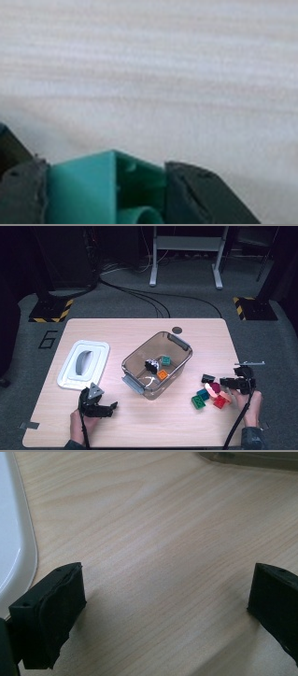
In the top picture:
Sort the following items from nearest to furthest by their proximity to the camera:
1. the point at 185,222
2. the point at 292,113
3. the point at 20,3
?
the point at 185,222 → the point at 292,113 → the point at 20,3

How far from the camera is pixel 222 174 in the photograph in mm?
139

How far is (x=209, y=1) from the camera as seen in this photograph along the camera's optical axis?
0.163 metres

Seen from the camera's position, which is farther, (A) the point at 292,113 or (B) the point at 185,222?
(A) the point at 292,113

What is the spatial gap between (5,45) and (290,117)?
0.309ft

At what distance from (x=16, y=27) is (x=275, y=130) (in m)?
0.091

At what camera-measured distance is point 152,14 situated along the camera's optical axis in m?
0.163

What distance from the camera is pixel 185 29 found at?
0.524 ft

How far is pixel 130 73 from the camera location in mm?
154

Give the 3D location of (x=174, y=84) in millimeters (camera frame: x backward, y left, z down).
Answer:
(-152, -7, -8)

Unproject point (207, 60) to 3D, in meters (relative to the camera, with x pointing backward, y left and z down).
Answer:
(-0.154, -0.017, -0.015)

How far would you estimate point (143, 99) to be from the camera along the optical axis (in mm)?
150

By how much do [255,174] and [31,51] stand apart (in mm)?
82

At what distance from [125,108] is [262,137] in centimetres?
4.0

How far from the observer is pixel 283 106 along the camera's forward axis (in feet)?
0.481

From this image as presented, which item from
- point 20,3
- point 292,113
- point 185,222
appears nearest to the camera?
point 185,222

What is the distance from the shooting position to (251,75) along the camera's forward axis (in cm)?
15.1

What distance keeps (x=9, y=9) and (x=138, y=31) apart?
4.8 centimetres

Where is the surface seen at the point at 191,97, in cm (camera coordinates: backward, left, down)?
(-15.0, -1.2, -0.4)

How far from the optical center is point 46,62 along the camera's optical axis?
6.25 inches

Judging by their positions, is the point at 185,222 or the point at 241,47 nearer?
the point at 185,222
